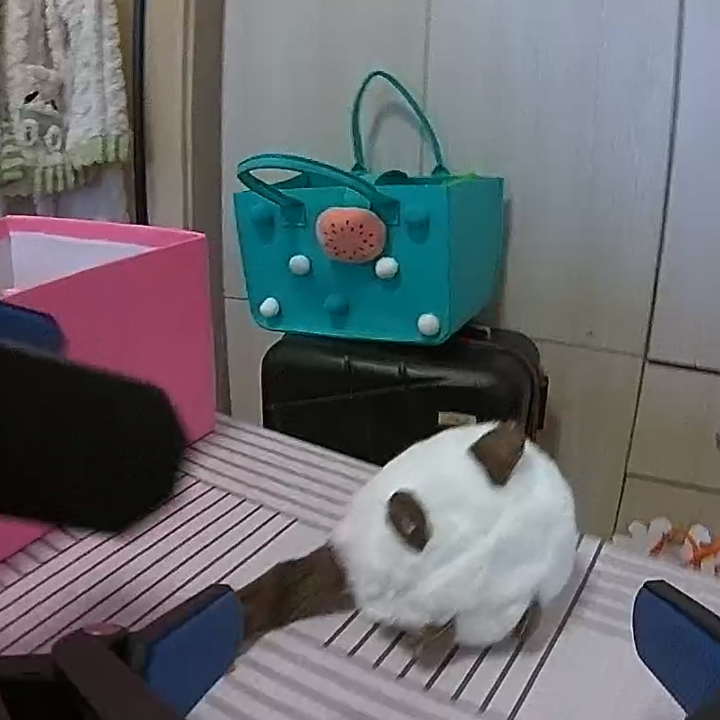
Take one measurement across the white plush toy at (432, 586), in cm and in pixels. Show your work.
True size ≈ 6.8 cm
Endpoints: (355, 495), (483, 646)
Size in the image = √((483 - 355)² + (646 - 495)²) = 198 px
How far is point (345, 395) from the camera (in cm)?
88.2
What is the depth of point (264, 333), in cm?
115.6
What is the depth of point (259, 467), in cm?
34.7
